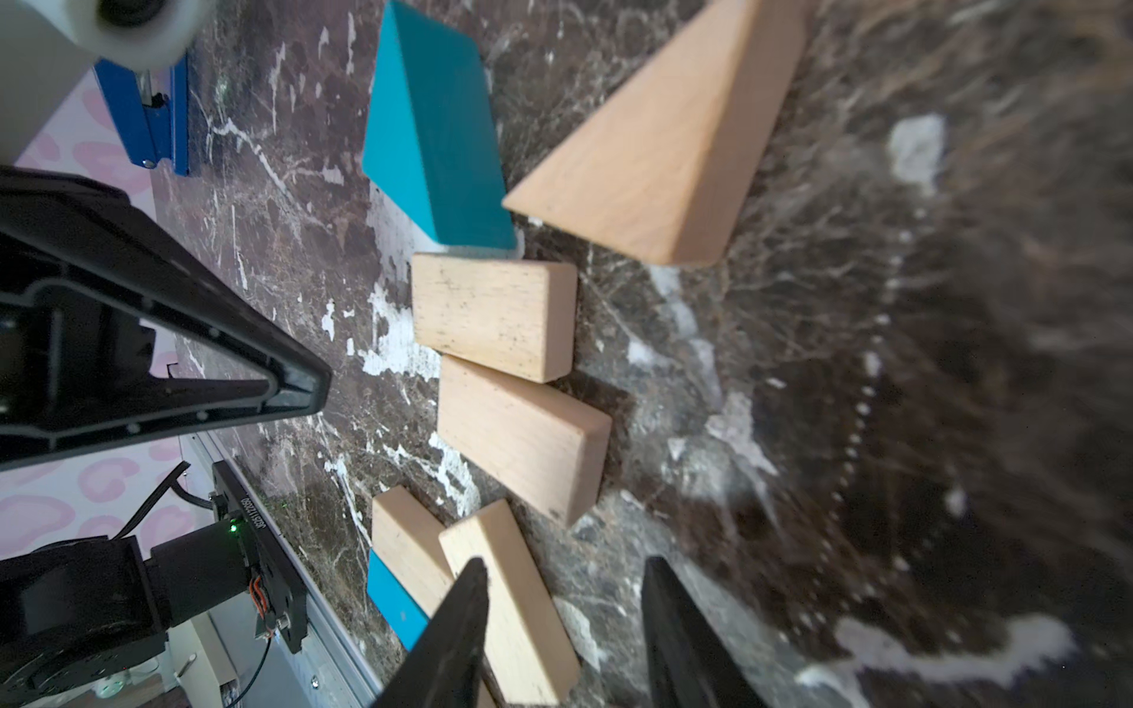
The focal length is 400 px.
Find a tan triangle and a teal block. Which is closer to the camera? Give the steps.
Tan triangle: at (643, 185), depth: about 6.5 cm
Teal block: at (431, 156), depth: about 10.1 cm
Comparison: 6.5 < 10.1
Answer: tan triangle
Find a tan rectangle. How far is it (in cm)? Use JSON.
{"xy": [493, 311], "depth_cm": 11.3}
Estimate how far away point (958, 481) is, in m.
0.069
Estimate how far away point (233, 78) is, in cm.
24.1
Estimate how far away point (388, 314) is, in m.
0.175
